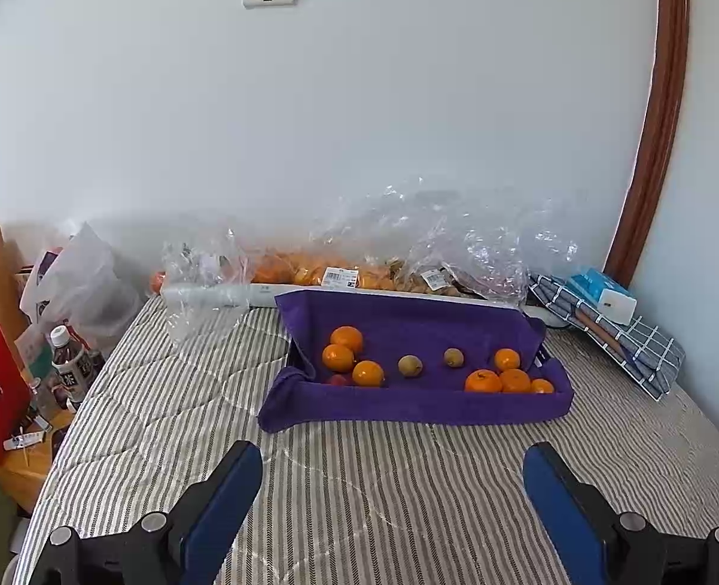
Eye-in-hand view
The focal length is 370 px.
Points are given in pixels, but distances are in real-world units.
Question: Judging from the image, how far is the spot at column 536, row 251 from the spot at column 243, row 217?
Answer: ~0.509 m

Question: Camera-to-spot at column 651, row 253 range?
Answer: ~0.640 m

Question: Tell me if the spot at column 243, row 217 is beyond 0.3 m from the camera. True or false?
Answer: True

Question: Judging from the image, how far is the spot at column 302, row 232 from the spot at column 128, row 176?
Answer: ~0.371 m

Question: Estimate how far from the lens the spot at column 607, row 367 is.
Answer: ~0.486 m

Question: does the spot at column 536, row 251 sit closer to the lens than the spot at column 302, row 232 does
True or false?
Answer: True

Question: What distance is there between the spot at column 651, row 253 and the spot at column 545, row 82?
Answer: ~0.445 m

